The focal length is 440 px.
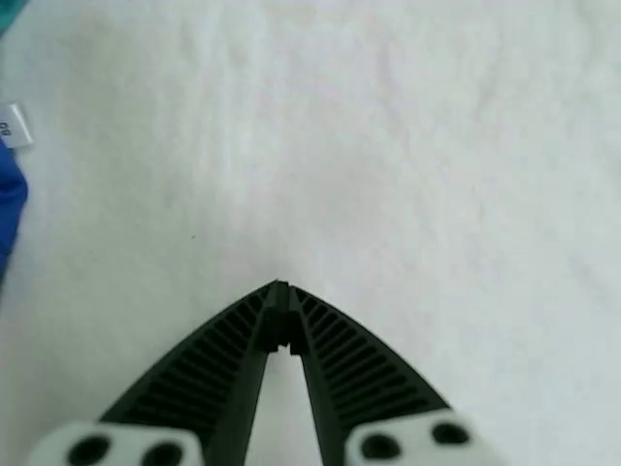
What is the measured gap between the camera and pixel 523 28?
128 millimetres

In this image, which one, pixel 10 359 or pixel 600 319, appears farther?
pixel 10 359

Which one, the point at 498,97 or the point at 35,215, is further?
the point at 35,215

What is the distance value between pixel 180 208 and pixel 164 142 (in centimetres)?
2.2

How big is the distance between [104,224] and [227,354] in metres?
0.077

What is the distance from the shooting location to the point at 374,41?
134mm

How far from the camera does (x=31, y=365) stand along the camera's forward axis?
0.151m

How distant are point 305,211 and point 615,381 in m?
0.102

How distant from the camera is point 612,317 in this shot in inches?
4.91

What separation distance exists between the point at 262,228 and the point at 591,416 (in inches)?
4.37

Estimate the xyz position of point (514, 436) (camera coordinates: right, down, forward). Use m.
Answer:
(0.060, 0.060, 0.128)

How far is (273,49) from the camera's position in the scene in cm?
13.9

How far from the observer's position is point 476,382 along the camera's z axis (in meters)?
0.130

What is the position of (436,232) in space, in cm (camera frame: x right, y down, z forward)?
(3.8, 0.0, 13.2)

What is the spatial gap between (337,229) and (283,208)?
18mm

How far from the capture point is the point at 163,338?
14.4cm

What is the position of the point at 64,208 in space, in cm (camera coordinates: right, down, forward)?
(-8.3, -0.8, 14.9)

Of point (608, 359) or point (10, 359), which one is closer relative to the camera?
point (608, 359)

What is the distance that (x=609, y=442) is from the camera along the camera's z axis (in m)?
0.125

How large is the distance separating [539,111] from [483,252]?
0.144 feet

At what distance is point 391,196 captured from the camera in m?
0.134
